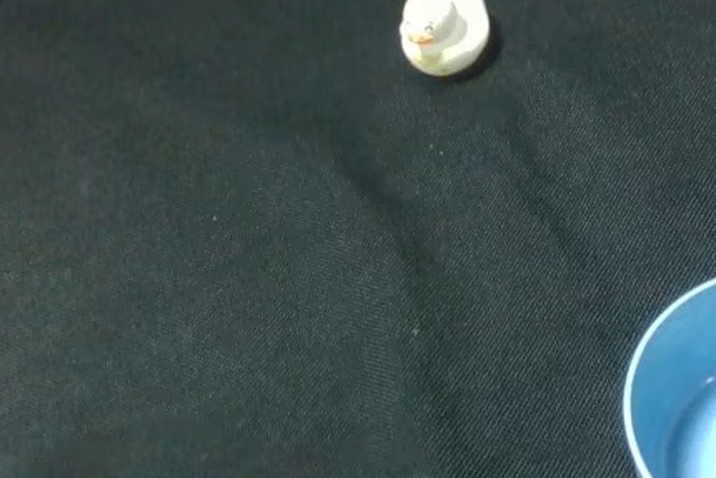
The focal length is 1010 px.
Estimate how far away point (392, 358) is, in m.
0.44
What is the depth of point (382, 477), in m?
0.41
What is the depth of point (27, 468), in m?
0.44
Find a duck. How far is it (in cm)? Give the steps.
Pixel: (445, 17)
Edges: (400, 29), (488, 29)
Span in the image = 488 - 400 = 88 px
Actual span ≈ 4.6 cm
Depth = focal length * actual span / span in the image = 1010 * 4.6 / 88 = 52.8 cm
